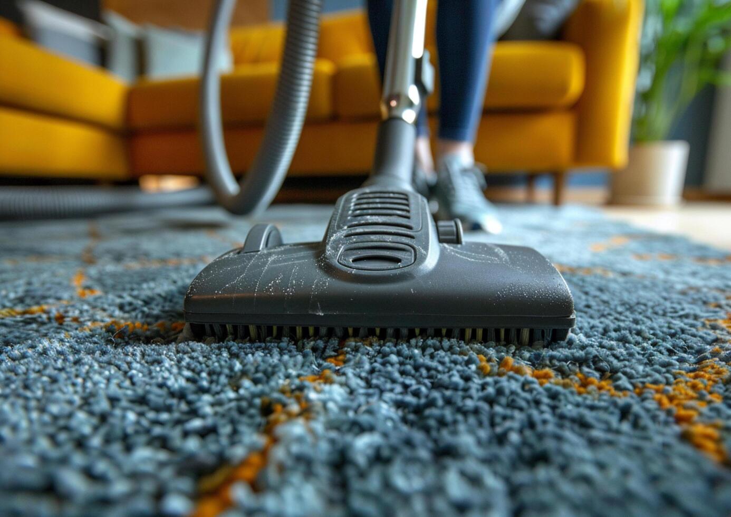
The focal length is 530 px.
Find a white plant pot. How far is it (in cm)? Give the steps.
Location: (652, 174)
Edges: (611, 202), (689, 147)
Size in pixels = √((689 - 611)² + (202 - 147)²) = 95 px
Real size ≈ 33.4 cm
Distance from the camera = focal length · real size / size in pixels = 530 · 33.4 / 95 = 186.3 cm
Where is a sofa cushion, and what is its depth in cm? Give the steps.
Location: (505, 85)
Edges: (334, 88), (582, 72)
Size in pixels = √((582 - 334)² + (88 - 72)²) = 249 px
Real size ≈ 61.7 cm
Distance from the camera = focal length · real size / size in pixels = 530 · 61.7 / 249 = 131.3 cm
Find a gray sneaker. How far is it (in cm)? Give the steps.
Location: (464, 196)
Edges: (440, 160), (493, 233)
Size in pixels = √((493 - 440)² + (233 - 160)²) = 90 px
Real size ≈ 14.9 cm
Distance from the camera = focal length · real size / size in pixels = 530 · 14.9 / 90 = 87.7 cm
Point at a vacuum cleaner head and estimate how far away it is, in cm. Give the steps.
Location: (380, 282)
Edges: (196, 279), (564, 282)
Size in pixels = √((564 - 196)² + (282 - 279)²) = 368 px
Real size ≈ 29.5 cm
Distance from the camera = focal length · real size / size in pixels = 530 · 29.5 / 368 = 42.5 cm
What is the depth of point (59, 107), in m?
1.322
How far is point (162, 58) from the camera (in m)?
2.048
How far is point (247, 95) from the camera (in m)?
1.471
